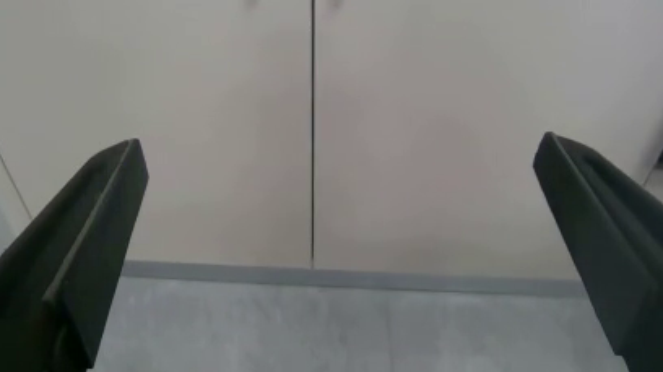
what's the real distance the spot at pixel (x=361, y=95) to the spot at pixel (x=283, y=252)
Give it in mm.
roughly 283 millimetres

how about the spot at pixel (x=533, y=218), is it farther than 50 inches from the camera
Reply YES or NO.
NO

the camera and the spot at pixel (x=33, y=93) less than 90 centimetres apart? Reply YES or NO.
YES

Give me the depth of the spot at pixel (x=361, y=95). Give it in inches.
21.8 inches.

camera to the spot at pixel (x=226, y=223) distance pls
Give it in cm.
I'd say 70.1 centimetres.

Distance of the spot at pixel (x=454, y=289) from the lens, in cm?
Close to 86.8 centimetres.

